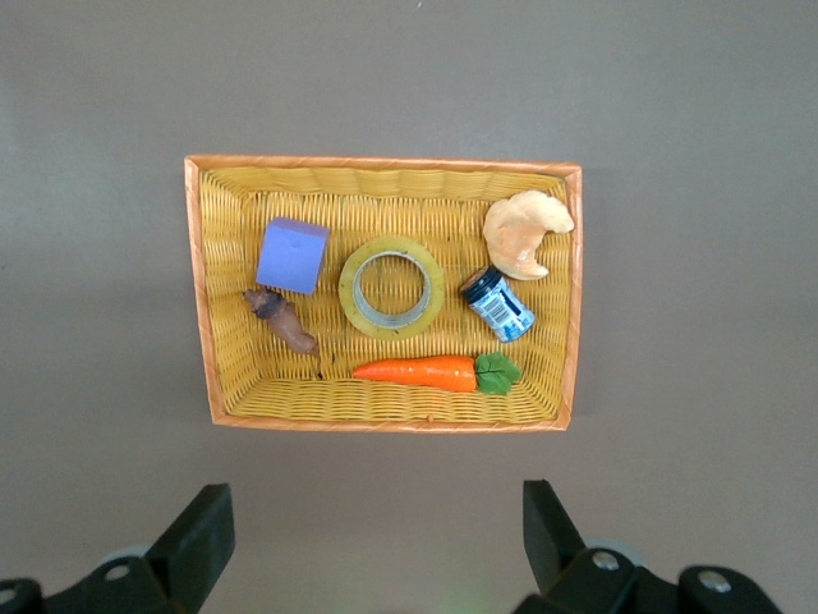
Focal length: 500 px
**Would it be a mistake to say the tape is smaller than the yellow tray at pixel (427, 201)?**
No.

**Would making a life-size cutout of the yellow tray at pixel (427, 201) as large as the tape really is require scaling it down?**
Yes.

